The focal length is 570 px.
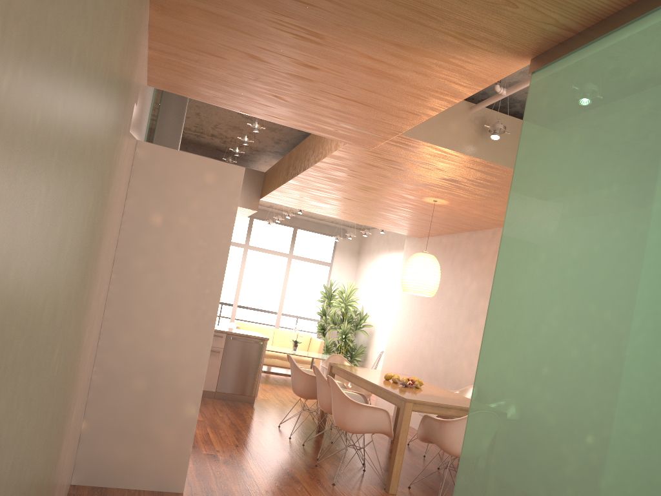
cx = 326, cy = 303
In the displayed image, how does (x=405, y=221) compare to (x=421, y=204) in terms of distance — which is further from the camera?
(x=405, y=221)

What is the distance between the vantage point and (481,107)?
4.26 meters

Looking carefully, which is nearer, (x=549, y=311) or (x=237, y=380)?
(x=549, y=311)

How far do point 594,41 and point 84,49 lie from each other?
177 cm

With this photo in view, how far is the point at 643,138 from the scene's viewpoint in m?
1.76

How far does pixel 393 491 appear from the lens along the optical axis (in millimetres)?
4777

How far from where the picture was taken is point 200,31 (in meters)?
2.73

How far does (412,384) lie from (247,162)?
185 inches

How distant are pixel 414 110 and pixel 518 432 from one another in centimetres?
195

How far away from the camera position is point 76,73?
1093mm

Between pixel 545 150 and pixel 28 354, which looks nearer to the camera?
pixel 28 354

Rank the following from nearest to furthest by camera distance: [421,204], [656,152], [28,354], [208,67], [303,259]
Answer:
[28,354]
[656,152]
[208,67]
[421,204]
[303,259]

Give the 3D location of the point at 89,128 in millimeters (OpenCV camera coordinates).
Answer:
(-588, -433, 1414)

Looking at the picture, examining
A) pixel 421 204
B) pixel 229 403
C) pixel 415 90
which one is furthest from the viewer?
pixel 229 403

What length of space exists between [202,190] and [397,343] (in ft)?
18.8

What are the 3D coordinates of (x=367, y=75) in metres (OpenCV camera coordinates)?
(0.21, -1.15, 2.87)

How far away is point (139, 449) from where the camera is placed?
3.81 metres

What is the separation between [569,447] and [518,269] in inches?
28.5

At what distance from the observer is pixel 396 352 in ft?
29.6

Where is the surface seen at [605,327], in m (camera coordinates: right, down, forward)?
(0.87, 0.07, 1.77)

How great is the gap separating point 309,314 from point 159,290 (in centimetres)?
936

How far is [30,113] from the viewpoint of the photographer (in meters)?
0.80

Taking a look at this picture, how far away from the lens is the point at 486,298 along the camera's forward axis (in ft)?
22.8
